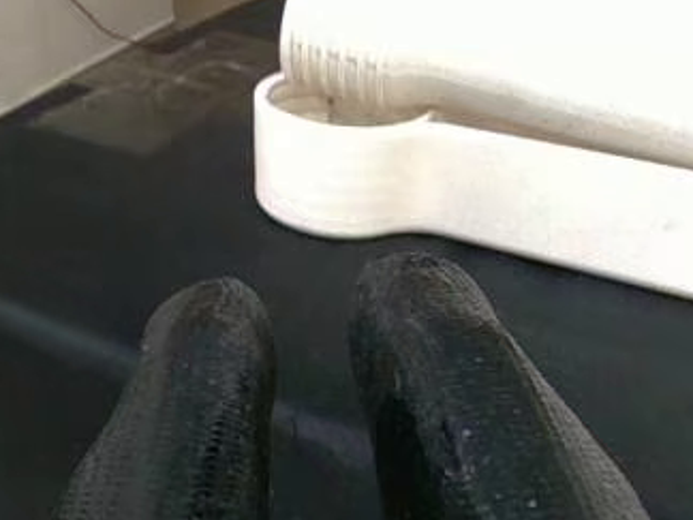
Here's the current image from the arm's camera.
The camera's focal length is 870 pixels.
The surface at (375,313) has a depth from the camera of 0.09 m.
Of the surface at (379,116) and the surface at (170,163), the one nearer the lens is the surface at (379,116).
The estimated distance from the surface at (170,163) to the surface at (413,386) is 0.23 m.
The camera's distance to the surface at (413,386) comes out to 0.07 m.
